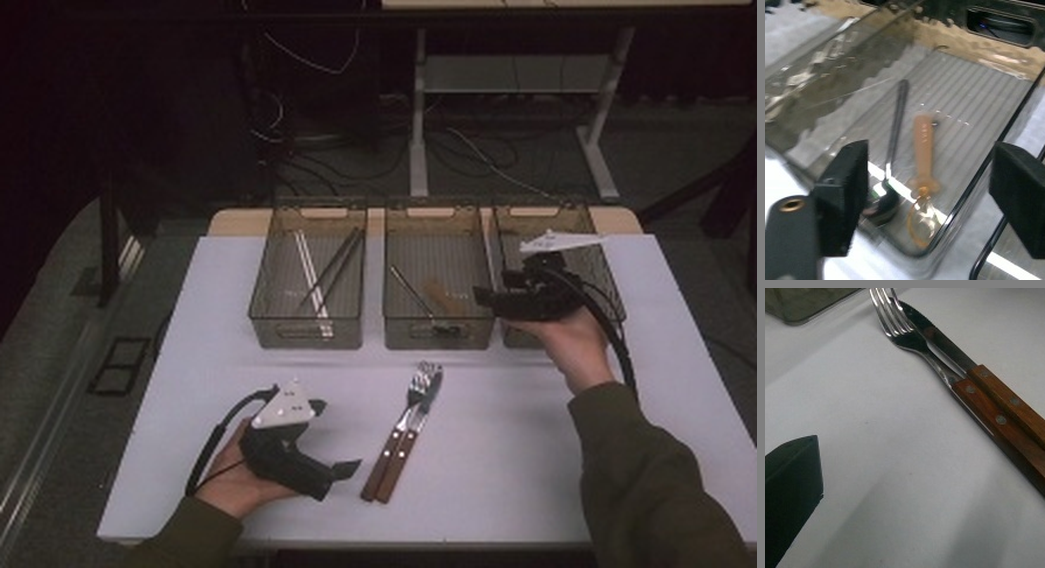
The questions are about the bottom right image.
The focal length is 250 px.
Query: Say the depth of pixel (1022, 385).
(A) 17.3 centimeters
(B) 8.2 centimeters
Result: A
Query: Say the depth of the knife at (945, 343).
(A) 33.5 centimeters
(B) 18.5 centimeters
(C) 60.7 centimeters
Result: B
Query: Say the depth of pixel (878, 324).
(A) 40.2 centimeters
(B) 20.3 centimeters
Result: B
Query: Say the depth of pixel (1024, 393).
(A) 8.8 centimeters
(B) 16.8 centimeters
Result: B
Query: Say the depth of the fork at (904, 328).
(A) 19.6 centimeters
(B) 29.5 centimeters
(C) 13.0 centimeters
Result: A
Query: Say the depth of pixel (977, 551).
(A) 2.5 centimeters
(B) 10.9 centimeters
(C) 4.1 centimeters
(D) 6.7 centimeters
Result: B
